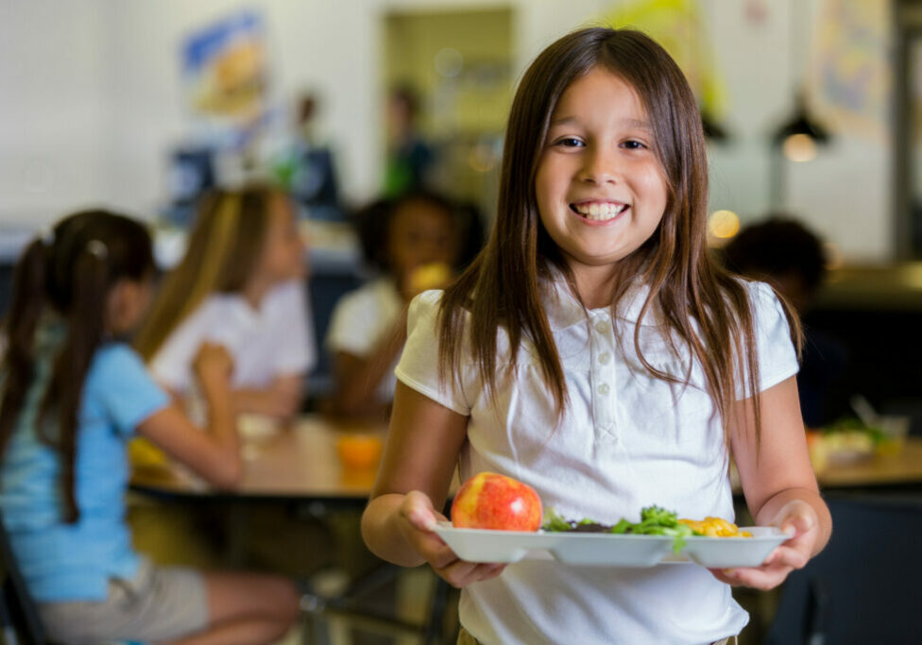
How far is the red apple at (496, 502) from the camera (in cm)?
162.4
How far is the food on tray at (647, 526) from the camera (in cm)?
159.8
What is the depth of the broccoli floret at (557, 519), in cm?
161.4
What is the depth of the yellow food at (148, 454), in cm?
293.2
